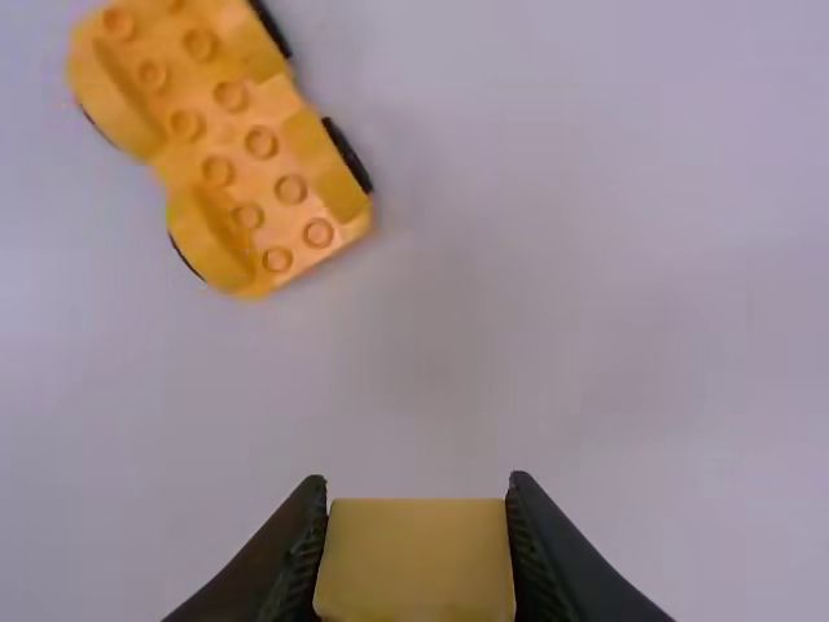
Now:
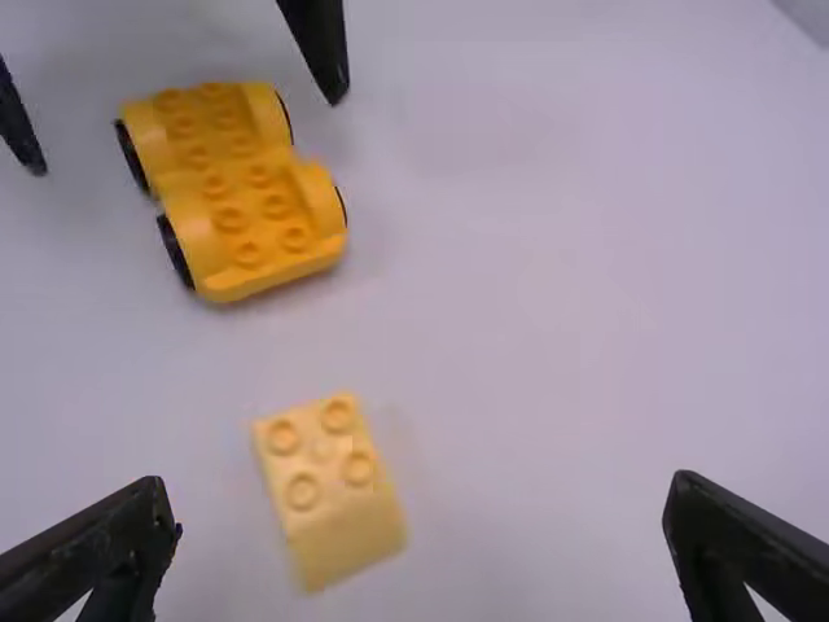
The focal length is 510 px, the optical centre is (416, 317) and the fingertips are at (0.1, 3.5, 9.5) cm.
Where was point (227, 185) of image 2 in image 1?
[227, 170]
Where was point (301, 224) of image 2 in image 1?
[320, 212]
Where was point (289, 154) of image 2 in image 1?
[289, 95]
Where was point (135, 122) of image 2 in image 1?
[92, 100]
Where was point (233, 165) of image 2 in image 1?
[227, 129]
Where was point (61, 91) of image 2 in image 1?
out of view
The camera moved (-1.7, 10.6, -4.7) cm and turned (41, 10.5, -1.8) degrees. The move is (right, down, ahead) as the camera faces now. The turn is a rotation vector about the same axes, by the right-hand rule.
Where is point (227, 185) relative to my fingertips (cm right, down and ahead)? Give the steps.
Same point in image 1: (227, 170)
Lens distortion: small
Corrected for the turn = (227, 170) rotated by (-41, -10.5, 1.8) degrees = (92, 550)
Parallax in y = 550 - 185 = 365 px
Pixels from centre = 550 - 317 = 233 px
Depth = (focal length * move down - pixels from centre * move ahead) / parallax = (510 * 10.6 - 233 * (-4.7)) / 365 = (5406 - (-1095.1)) / 365 = 6501.1 / 365 = 17.8 cm
Right of the camera = (x - centre x) * depth / focal length = (227 - 416) * 17.8 / 510 = -6.6 cm
Down from the camera = (y - centre y) * depth / focal length = (185 - 317) * 17.8 / 510 = -4.6 cm
Offset = (right, down, depth) - fingertips = (-6.6, -4.6, 17.8) - (0.1, 3.5, 9.5) = (-6.7, -8.1, 8.3) cm
Between the fingers? no
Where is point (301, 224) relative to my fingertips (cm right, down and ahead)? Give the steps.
Same point in image 1: (320, 212)
Lens distortion: small
Corrected for the turn = (320, 212) rotated by (-41, -10.5, 1.8) degrees = (193, 605)
Parallax in y = 605 - 224 = 381 px
Pixels from centre = 605 - 317 = 288 px
Depth = (focal length * move down - pixels from centre * move ahead) / parallax = (510 * 10.6 - 288 * (-4.7)) / 381 = (5406 - (-1353.6)) / 381 = 6759.6 / 381 = 17.7 cm
Right of the camera = (x - centre x) * depth / focal length = (301 - 416) * 17.7 / 510 = -4.0 cm
Down from the camera = (y - centre y) * depth / focal length = (224 - 317) * 17.7 / 510 = -3.2 cm
Offset = (right, down, depth) - fingertips = (-4.0, -3.2, 17.7) - (0.1, 3.5, 9.5) = (-4.1, -6.7, 8.2) cm
Between the fingers? no
